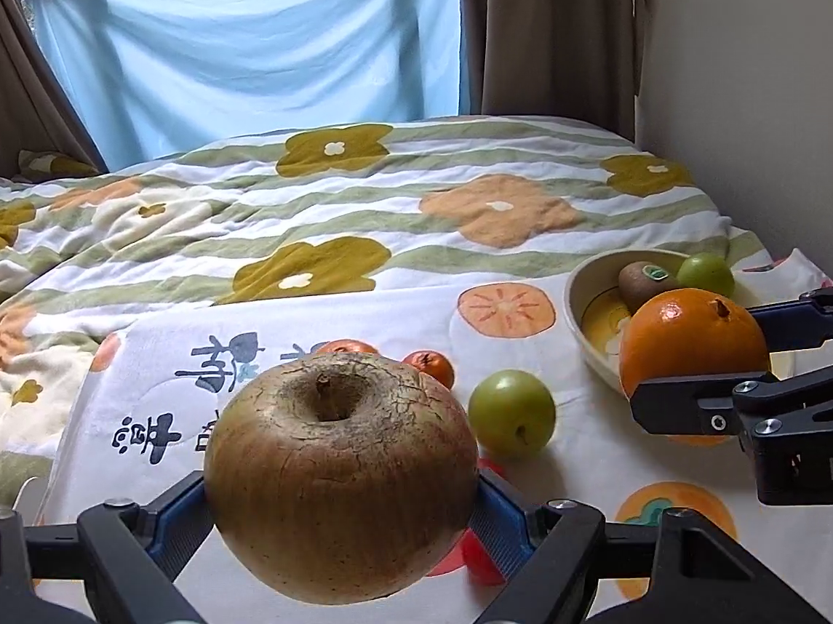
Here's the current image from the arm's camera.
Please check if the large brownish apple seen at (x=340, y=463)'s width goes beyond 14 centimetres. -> No
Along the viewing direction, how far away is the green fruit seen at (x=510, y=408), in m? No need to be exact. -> 0.31 metres
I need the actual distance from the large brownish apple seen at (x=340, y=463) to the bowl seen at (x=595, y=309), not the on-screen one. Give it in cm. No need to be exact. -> 37 centimetres
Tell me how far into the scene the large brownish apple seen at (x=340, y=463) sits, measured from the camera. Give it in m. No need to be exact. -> 0.11 metres
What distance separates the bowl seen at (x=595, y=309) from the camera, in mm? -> 413 millimetres
